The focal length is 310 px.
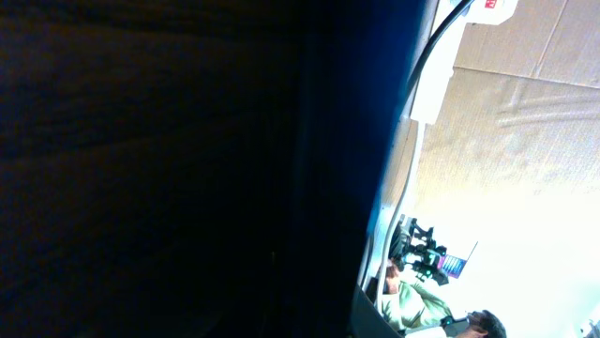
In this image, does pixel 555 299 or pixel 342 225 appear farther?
pixel 555 299

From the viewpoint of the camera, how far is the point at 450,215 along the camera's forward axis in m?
0.82

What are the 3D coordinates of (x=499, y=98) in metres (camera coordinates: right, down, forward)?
(0.438, -0.158, 0.672)

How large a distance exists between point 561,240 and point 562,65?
40.0 centimetres

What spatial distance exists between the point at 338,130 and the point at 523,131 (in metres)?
0.77

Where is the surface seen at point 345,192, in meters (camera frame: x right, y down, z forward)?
(0.010, 0.005, 0.071)

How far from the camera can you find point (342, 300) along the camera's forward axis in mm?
70

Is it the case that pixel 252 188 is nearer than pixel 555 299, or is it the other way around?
pixel 252 188

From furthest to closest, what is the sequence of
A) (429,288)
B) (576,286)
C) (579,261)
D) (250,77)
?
(576,286)
(429,288)
(579,261)
(250,77)

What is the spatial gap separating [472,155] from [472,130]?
6.1 cm

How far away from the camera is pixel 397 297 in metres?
1.87

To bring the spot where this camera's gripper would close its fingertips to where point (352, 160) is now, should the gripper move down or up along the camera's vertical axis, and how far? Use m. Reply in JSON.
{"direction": "up", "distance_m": 0.036}

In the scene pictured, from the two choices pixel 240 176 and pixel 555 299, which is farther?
pixel 555 299

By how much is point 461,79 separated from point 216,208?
76.9 centimetres

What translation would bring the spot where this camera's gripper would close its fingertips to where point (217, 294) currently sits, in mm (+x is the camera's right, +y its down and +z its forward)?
(-19, -4, -23)

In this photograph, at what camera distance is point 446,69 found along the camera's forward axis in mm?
309

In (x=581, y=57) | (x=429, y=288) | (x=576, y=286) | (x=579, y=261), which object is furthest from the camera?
(x=576, y=286)

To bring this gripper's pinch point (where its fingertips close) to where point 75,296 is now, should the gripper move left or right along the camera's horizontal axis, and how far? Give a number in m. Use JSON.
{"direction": "left", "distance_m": 0.030}

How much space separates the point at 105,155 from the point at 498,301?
3.95m

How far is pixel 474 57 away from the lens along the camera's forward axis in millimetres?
666

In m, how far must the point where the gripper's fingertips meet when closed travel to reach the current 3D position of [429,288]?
2.28

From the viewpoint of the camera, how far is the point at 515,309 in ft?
10.26

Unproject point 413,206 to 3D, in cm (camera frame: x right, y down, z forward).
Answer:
(31.7, 10.5, 86.7)

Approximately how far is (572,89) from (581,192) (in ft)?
0.73

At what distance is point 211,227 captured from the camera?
62 millimetres

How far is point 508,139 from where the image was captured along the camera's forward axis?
690 mm

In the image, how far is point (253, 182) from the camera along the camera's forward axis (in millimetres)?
72
